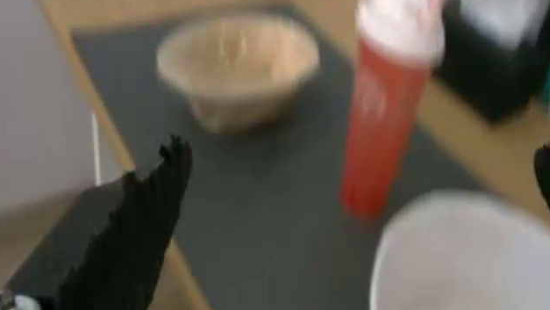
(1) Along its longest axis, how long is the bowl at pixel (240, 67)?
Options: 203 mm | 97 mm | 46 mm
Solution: 203 mm
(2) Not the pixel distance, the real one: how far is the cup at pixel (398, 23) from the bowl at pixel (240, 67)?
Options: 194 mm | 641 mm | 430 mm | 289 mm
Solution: 289 mm
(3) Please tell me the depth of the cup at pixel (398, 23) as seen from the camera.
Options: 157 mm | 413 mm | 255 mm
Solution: 413 mm
